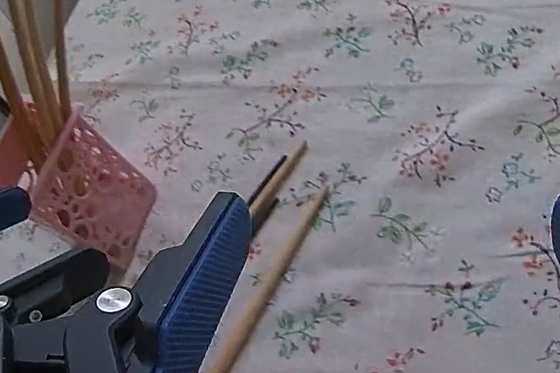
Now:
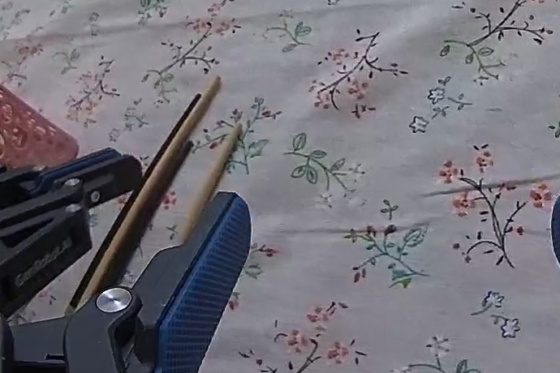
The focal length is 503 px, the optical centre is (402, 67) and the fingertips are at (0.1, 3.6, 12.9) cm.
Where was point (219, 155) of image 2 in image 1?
[305, 213]
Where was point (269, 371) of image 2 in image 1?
out of view
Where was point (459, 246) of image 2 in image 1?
[528, 301]
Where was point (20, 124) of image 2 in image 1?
[105, 167]
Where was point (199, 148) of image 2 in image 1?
[285, 205]
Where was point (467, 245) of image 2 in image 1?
[535, 300]
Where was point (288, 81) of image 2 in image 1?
[373, 149]
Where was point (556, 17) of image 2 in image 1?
out of view
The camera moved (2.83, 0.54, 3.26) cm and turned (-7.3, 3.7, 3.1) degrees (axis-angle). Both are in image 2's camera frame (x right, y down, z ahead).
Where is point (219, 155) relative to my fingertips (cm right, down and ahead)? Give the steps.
Same point in image 1: (305, 213)
Lens distortion: too large to triangulate
Estimated depth ≈ 26.1 cm
Right of the camera ≈ -10.1 cm
Down from the camera ≈ 4.8 cm
Offset = (right, down, depth) − fingertips = (-10.1, 4.8, 26.1) − (0.1, 3.6, 12.9) = (-10.2, 1.2, 13.2) cm
Is that point where the fingertips would close? no
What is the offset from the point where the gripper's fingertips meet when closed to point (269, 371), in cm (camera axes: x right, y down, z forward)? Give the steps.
Same point in image 1: out of view, so can't triangulate
Estimated depth ≈ 19.9 cm
Right of the camera ≈ -6.2 cm
Down from the camera ≈ 14.3 cm
Offset = (right, down, depth) − fingertips = (-6.2, 14.3, 19.9) − (0.1, 3.6, 12.9) = (-6.3, 10.7, 7.0) cm
Is that point where the fingertips would close? no
